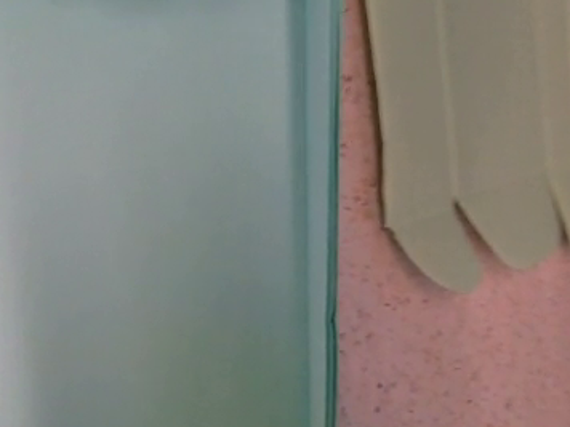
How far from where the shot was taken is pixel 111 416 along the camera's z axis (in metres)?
0.140

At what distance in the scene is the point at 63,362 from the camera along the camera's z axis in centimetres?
13.7

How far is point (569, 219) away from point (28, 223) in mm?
270

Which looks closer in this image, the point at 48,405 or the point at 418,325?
the point at 48,405

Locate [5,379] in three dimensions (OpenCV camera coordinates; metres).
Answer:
(-0.059, 0.035, 0.133)

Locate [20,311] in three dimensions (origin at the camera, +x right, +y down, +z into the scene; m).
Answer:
(-0.056, 0.021, 0.135)

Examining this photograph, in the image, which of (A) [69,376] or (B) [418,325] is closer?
(A) [69,376]

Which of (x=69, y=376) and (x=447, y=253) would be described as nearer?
(x=69, y=376)

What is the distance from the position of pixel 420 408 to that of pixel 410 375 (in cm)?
1.6

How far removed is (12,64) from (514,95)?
222 millimetres

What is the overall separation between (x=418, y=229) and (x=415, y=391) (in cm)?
6.4

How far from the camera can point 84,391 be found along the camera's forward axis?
0.454 feet

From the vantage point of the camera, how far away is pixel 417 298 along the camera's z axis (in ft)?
0.779

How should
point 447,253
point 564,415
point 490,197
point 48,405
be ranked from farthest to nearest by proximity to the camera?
point 564,415, point 490,197, point 447,253, point 48,405

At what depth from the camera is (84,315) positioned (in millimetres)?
137

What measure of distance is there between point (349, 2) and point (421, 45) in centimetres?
3.3

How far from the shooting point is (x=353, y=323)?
212 mm

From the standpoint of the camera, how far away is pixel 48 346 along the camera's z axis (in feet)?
0.447

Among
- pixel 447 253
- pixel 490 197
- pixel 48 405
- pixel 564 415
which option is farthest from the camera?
pixel 564 415

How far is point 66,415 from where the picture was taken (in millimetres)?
138

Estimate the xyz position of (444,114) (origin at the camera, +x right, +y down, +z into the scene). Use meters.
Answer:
(0.061, -0.037, 0.238)

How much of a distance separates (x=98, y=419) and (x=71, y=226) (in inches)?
1.72

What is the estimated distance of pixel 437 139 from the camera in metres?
0.233
